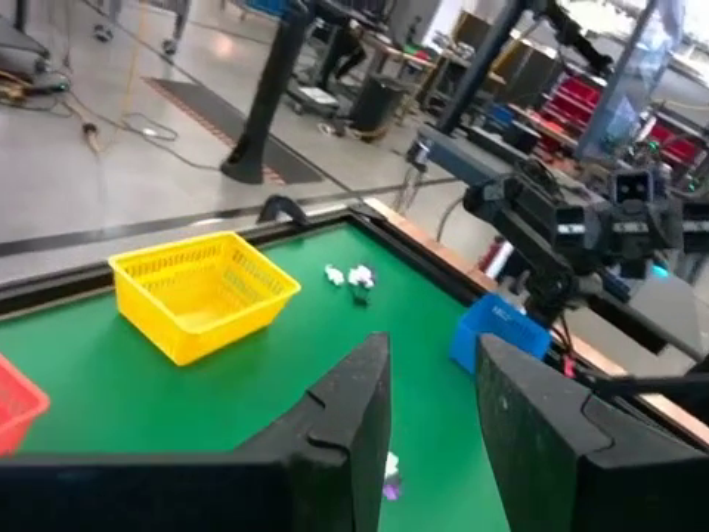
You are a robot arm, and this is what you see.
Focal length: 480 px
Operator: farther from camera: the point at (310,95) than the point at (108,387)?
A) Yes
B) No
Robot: A)
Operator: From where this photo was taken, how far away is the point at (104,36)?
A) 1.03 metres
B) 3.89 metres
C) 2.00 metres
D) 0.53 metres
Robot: B)
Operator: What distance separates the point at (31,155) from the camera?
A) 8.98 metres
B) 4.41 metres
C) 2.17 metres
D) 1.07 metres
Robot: C)
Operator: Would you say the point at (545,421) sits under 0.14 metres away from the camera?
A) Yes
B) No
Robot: A)
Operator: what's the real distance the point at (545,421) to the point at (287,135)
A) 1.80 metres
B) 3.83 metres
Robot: B)
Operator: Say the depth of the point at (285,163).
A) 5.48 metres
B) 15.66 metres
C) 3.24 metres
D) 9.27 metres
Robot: C)
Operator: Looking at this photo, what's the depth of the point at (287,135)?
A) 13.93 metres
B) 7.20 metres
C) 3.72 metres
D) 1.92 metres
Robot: C)
